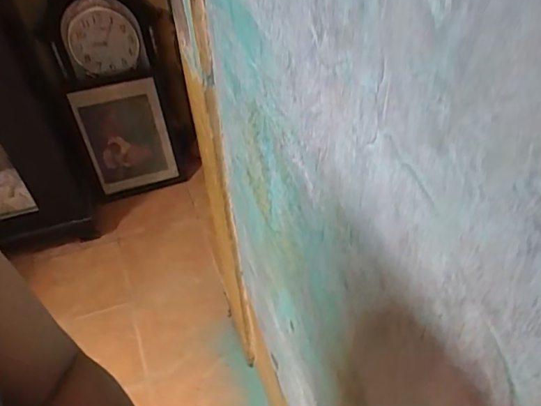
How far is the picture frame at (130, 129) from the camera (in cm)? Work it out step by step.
Opposite edges: (108, 84), (137, 189)
Real span ≈ 41.4 cm
Span in the image = √((137 − 108)² + (189 − 84)²) = 109 px
Focal length ≈ 470 px
Distance from the camera = focal length × real span / span in the image = 470 × 41.4 / 109 = 178.5 cm
